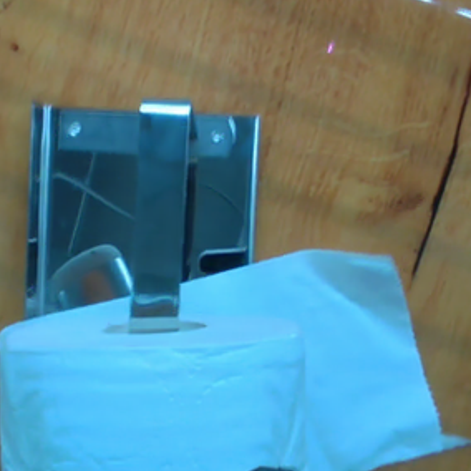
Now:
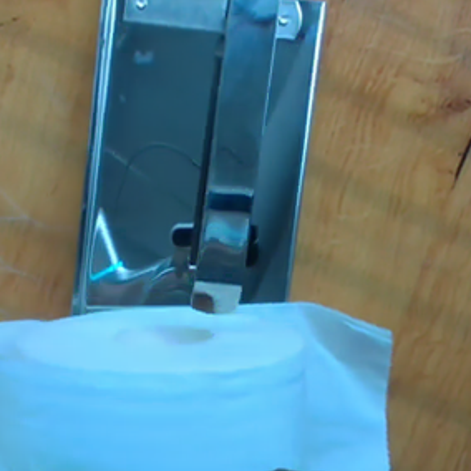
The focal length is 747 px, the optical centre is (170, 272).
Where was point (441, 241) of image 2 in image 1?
hidden
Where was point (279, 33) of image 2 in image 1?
[210, 151]
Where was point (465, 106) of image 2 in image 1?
[416, 202]
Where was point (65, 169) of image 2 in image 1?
[10, 297]
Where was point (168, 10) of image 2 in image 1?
[101, 136]
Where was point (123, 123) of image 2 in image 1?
[63, 249]
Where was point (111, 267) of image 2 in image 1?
hidden
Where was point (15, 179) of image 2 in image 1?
out of view
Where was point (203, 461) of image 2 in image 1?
out of view
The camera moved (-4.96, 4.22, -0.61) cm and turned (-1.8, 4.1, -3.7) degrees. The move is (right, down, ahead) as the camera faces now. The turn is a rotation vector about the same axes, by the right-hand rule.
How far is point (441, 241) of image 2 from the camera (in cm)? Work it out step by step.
Same point in image 1: hidden, so can't triangulate
Estimated depth: about 36.2 cm
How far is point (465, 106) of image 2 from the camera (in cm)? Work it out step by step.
Same point in image 1: (416, 202)
Lens distortion: small
Without the rotation = (416, 202) rotated by (1.8, -4.1, 3.7) degrees = (363, 194)
Parallax in x = 363 - 465 = -102 px
Pixels from centre = 363 - 170 = 193 px
Depth = (focal length * move right - pixels from centre * move ahead) / parallax = (747 * (-4.96) - 193 * (-0.61)) / (-102) = (-3705.12 - (-117.73)) / (-102) = -3587.39 / (-102) = 35.2 cm
